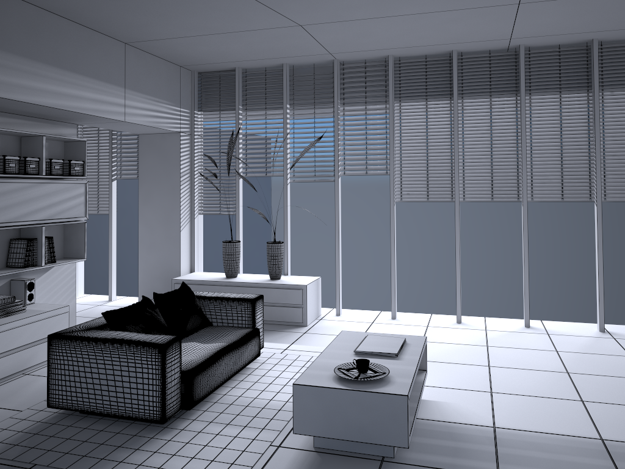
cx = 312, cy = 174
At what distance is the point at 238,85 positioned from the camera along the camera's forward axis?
6.81m

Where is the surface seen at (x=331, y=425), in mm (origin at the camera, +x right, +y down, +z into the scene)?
(103, 1392, 2982)

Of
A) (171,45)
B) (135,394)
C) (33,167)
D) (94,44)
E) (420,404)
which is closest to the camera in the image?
(135,394)

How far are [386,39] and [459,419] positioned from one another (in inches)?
146

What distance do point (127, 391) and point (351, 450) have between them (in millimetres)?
1428

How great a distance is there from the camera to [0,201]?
14.9 ft

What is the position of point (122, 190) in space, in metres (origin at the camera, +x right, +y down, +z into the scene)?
(-4.72, 0.39, 13.35)

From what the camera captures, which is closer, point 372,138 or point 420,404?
point 420,404

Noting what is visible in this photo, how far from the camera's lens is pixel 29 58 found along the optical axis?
446 centimetres

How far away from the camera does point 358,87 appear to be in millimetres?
6700

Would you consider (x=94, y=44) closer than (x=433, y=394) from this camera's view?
No

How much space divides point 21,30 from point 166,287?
3.54 meters

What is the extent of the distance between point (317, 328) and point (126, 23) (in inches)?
143

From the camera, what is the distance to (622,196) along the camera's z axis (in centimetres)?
564

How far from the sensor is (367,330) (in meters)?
5.68

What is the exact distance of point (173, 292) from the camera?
14.7 ft

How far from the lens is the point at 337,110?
6435 millimetres

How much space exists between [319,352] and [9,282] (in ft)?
9.60

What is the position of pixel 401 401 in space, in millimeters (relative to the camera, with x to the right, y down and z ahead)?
(475, 1212, 2875)

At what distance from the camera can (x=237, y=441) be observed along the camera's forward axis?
3.19 meters

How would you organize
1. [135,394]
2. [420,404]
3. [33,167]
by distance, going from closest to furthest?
[135,394], [420,404], [33,167]

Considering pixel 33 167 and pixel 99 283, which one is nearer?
pixel 33 167

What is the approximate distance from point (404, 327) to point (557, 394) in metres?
2.08
